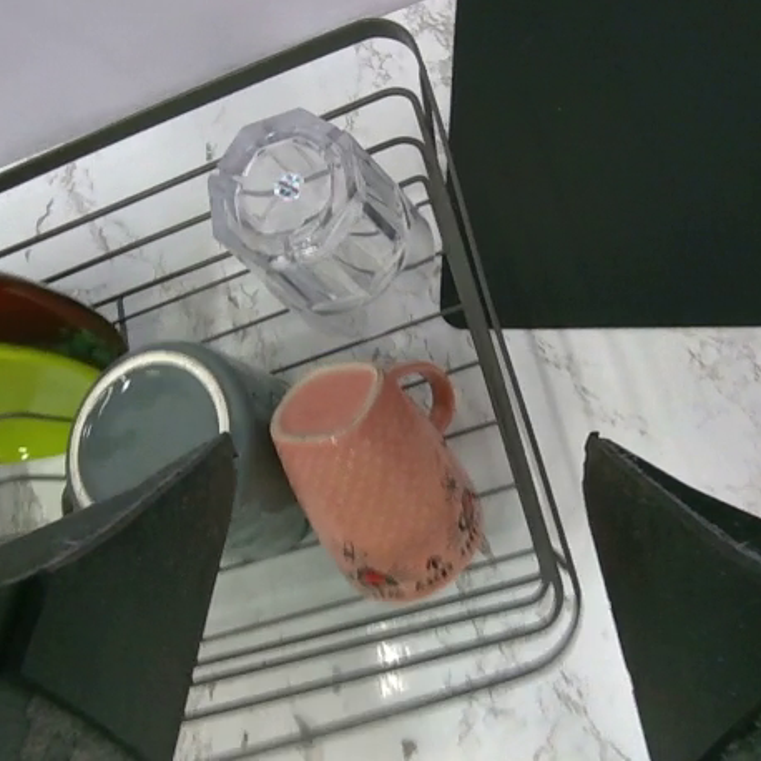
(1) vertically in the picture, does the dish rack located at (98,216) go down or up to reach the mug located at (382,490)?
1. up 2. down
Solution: 2
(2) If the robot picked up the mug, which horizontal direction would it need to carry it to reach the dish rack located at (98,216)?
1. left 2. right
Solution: 1
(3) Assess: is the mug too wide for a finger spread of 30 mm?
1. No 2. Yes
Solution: 2
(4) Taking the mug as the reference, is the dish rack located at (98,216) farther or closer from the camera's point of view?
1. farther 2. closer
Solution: 1
